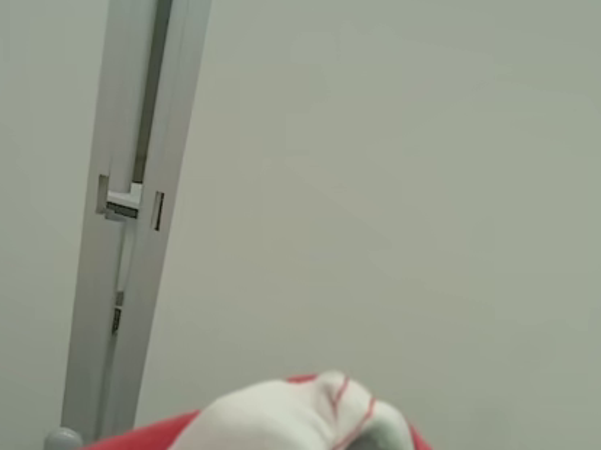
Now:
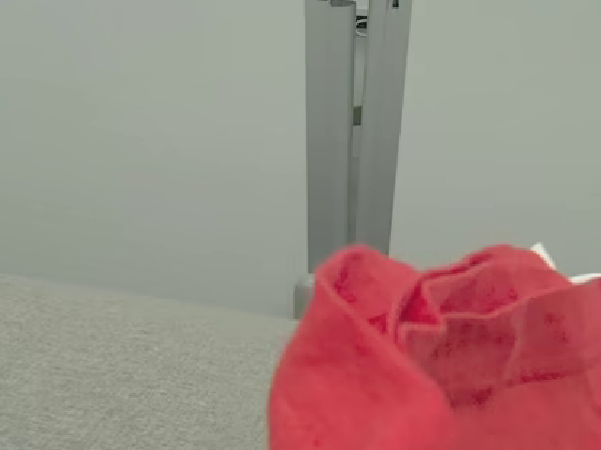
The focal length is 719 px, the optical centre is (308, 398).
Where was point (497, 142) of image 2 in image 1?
[227, 340]
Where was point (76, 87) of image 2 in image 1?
out of view
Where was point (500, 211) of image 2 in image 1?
[227, 392]
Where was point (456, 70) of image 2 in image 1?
[199, 281]
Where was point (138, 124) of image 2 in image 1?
out of view
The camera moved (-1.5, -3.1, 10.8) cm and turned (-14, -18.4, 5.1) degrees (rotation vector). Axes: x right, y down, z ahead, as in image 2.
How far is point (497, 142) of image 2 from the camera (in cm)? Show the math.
In image 1: (227, 340)
Lens distortion: small
Corrected for the turn = (227, 340) rotated by (14, 18.4, -5.1) degrees = (450, 150)
Shift in x = 450 − 497 = -47 px
Pixels from centre = 450 − 308 = 142 px
Depth = (focal length × move right − pixels from centre × move ahead) / shift = (719 × (-1.5) − 142 × 10.8) / (-47) = (-1078.5 − 1533.6) / (-47) = -2612.1 / (-47) = 55.6 cm
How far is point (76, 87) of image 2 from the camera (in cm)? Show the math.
In image 1: out of view, so can't triangulate
Estimated depth ≈ 61.9 cm
